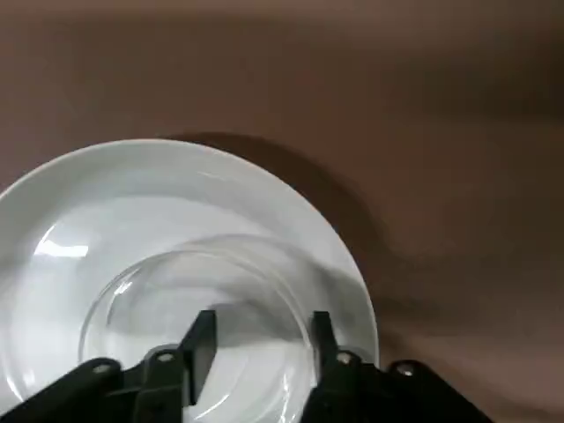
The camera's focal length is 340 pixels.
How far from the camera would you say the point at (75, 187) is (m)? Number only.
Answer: 0.151
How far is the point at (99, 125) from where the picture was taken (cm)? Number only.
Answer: 15.1
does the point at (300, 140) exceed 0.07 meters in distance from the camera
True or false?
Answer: True
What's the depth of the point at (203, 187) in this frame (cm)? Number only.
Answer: 15.5
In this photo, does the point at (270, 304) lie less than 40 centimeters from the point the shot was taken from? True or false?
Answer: True
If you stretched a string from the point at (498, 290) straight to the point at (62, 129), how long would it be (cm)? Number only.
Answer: 21.1
